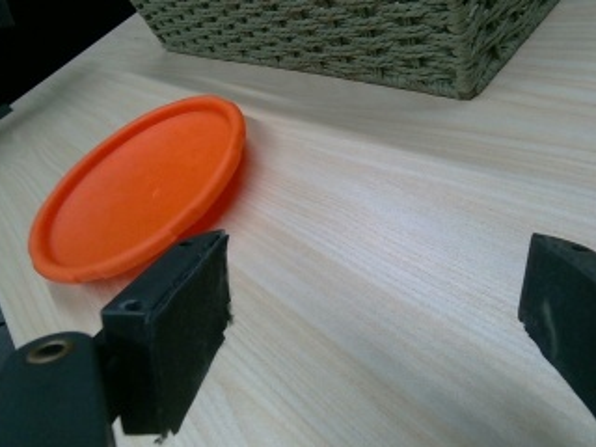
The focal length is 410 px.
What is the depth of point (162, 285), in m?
0.07
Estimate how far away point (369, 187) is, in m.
0.20
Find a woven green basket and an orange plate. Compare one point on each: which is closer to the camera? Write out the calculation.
Woven green basket: pixel (433, 47), depth ≈ 20.1 cm
Orange plate: pixel (148, 181), depth ≈ 26.5 cm
Depths: 20.1 < 26.5
Closer to the camera: woven green basket
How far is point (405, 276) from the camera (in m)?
0.16
